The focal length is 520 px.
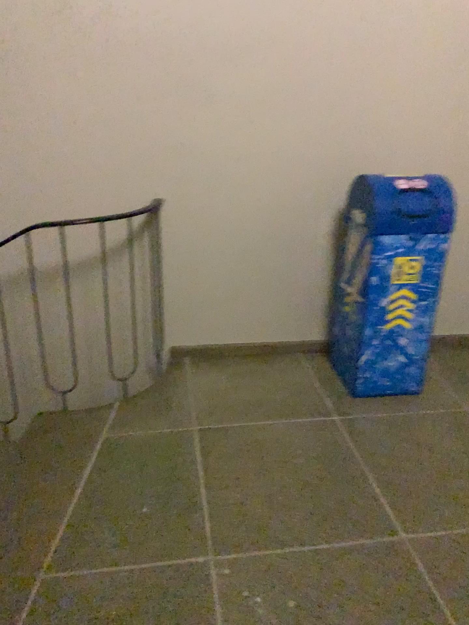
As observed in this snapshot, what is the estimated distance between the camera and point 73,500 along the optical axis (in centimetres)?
193

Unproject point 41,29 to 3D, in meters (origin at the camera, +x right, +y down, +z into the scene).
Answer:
(-0.86, -1.24, 2.32)

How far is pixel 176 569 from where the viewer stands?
166 centimetres

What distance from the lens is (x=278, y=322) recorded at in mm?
3004

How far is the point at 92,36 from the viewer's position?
2.36m

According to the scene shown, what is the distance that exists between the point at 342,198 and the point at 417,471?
1466 mm

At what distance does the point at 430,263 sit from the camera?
2314 mm

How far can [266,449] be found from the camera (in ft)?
7.34

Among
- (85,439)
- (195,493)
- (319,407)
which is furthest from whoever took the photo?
(319,407)

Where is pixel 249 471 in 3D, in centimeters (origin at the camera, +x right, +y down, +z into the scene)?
(6, 67, 210)

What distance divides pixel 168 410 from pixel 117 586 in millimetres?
1017

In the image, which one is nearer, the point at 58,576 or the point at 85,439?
the point at 58,576

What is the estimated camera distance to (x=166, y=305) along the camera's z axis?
2904mm

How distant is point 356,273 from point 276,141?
80cm

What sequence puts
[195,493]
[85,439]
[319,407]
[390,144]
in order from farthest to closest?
[390,144]
[319,407]
[85,439]
[195,493]

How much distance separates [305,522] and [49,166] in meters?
1.99

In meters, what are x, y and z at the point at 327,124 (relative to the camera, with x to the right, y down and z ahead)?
(0.48, -0.93, 2.65)

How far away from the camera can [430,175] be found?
256cm

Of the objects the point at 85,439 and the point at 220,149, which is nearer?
the point at 85,439

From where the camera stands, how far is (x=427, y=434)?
7.69 ft

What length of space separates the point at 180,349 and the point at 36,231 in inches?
39.9

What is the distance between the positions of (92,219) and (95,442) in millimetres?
983
